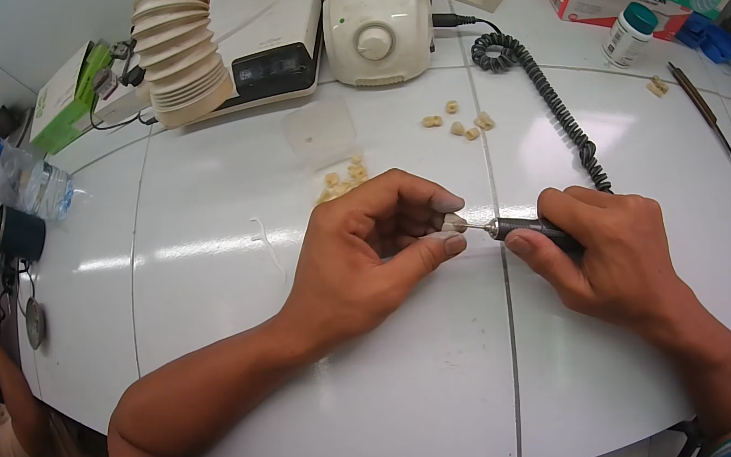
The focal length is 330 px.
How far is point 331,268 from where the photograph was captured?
0.655 ft

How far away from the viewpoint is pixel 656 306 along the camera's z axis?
0.159m

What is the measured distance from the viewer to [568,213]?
0.192m

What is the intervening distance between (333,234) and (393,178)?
0.050 m

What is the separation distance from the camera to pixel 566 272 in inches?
7.54

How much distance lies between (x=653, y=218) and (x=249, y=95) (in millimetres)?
363

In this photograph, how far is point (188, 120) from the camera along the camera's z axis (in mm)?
202

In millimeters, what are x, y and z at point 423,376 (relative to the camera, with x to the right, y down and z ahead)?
(44, 118, 244)

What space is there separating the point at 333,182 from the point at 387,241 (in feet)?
0.256

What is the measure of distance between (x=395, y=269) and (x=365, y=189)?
0.175 ft

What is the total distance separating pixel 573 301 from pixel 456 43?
0.936 feet

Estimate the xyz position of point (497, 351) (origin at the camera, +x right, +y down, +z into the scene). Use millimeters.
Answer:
(105, 100, 242)

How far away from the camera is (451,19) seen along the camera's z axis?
11.30 inches

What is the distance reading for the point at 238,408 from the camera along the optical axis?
0.233 m

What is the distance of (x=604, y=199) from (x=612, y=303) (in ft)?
0.241

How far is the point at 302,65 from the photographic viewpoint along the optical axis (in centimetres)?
27.3

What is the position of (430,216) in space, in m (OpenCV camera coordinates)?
(0.045, -0.009, 0.228)

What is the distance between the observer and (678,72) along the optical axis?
0.816ft
